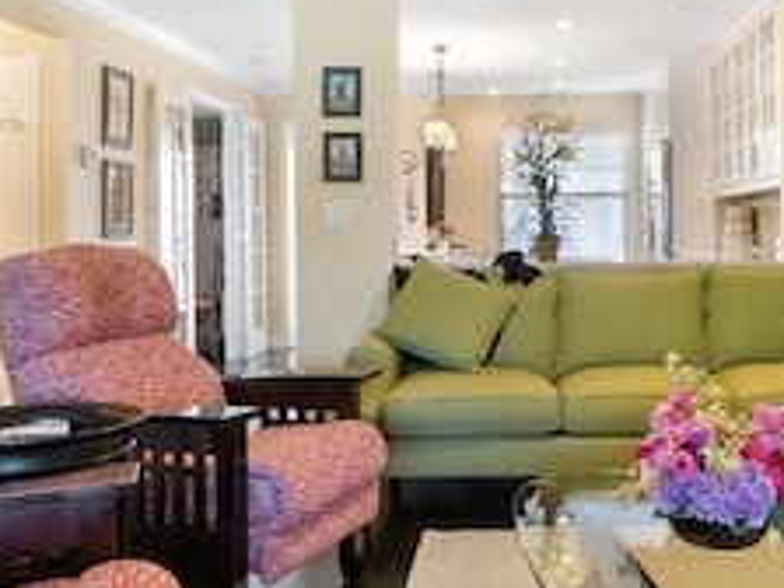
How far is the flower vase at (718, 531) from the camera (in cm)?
210.9
